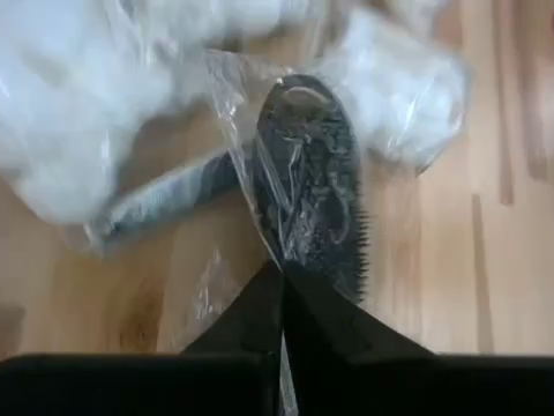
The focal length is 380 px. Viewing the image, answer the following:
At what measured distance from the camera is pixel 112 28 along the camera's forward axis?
0.112m

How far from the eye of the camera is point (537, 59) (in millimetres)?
314

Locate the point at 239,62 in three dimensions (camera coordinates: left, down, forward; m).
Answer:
(0.013, -0.050, 0.130)

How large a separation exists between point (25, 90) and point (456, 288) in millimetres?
217

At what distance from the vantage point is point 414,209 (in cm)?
20.8

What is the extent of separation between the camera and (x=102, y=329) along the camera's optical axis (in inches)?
4.74

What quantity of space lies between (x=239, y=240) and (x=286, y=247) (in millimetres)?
42

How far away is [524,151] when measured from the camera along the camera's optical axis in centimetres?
27.7

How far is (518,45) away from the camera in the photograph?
0.997 feet

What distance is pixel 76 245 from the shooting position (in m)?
0.121

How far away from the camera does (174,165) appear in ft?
0.474

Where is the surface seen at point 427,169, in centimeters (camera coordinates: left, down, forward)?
(-8.6, -2.2, 22.0)

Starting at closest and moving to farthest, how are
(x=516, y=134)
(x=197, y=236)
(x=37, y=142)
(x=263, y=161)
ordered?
(x=37, y=142) → (x=263, y=161) → (x=197, y=236) → (x=516, y=134)

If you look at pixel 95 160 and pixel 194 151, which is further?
pixel 194 151

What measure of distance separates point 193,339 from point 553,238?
26.4 cm

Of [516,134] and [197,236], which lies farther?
[516,134]

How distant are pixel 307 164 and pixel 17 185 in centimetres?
8.5
